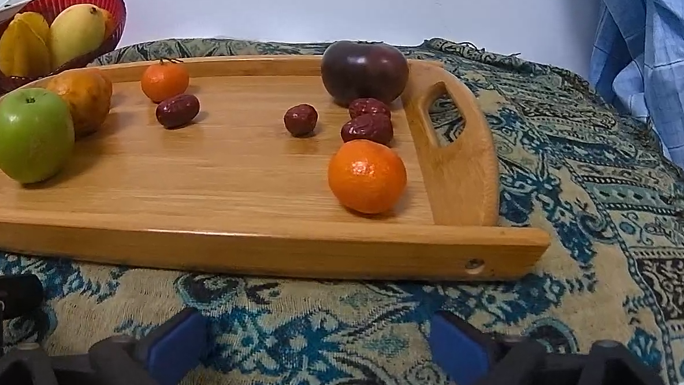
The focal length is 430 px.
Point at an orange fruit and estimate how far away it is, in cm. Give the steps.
Position in the image: (367, 175)
Opposite edges: (329, 163), (403, 190)
Span in pixels = √((403 − 329)² + (190 − 163)²) = 79 px
Physical span ≈ 3.7 cm
Distance = focal length × physical span / span in pixels = 430 × 3.7 / 79 = 20.1 cm
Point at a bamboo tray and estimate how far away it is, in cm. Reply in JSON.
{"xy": [226, 193], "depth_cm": 22.4}
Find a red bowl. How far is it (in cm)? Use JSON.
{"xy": [49, 6], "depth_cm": 54.0}
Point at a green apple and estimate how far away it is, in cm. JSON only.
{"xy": [30, 123], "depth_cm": 20.8}
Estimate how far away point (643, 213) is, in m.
0.229
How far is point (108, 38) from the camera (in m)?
0.490
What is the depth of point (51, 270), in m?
0.190
